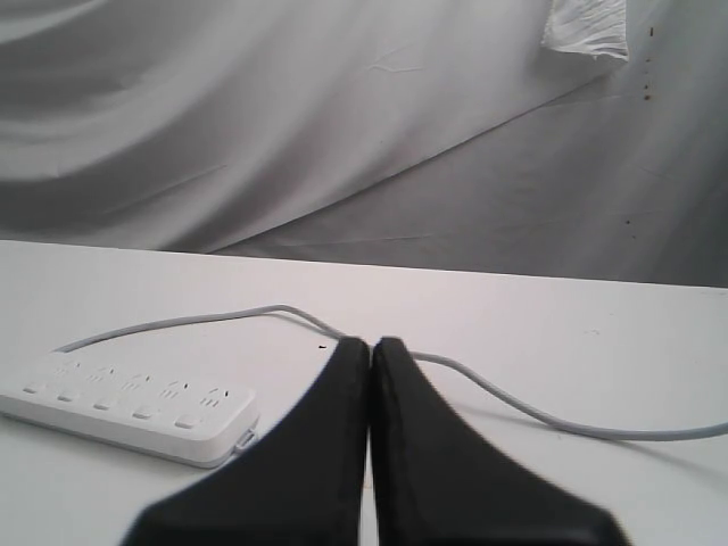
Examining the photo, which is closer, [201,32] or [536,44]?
[536,44]

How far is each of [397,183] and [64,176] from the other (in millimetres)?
850

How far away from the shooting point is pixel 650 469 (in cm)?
38.9

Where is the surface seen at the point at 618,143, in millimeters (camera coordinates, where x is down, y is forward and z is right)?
(-197, 1044, 471)

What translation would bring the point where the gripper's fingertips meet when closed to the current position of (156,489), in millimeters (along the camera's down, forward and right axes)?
(139, 288, -151)

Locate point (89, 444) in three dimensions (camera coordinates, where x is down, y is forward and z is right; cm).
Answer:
(15.8, 46.2, -22.4)

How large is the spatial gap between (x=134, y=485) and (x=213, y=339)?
0.678 feet

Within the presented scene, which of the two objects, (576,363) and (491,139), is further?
(491,139)

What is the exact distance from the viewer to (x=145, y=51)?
4.038 ft

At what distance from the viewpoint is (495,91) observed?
107.0cm

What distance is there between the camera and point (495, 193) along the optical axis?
1151 mm

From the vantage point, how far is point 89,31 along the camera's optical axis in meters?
1.250

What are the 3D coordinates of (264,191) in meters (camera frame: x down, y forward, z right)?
(-0.136, 1.295, -0.228)

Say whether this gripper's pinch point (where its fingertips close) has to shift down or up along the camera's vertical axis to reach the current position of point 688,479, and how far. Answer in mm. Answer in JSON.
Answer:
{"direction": "down", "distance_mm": 119}

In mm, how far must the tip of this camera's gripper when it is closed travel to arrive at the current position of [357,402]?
33

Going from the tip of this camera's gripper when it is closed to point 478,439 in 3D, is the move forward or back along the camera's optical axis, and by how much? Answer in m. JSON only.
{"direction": "back", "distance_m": 0.043}

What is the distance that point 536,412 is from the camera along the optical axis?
45.0 centimetres

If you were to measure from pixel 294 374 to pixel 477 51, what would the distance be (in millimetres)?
766

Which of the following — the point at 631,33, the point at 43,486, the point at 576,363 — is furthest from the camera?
the point at 631,33

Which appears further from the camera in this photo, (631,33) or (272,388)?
(631,33)

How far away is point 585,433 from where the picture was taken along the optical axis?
0.425 metres

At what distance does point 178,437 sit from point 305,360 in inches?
6.17

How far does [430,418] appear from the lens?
0.083 meters

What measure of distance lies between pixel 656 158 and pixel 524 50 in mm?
311

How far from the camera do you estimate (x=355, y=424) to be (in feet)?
0.270

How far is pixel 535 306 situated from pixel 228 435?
0.359 metres

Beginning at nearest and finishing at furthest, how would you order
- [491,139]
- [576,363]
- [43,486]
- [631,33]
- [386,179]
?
[43,486] → [576,363] → [631,33] → [491,139] → [386,179]
